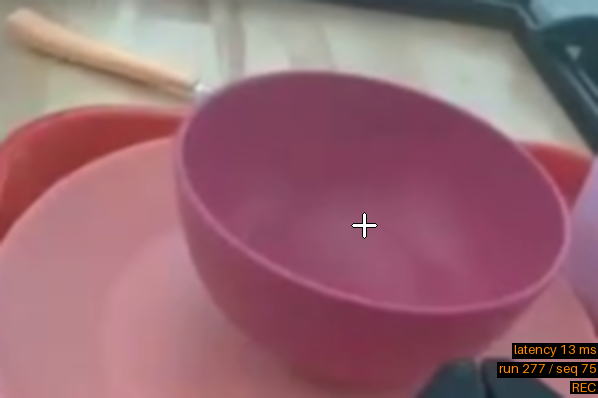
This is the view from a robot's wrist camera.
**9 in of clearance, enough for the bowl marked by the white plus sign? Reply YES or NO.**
YES

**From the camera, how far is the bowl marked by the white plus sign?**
15.1 in

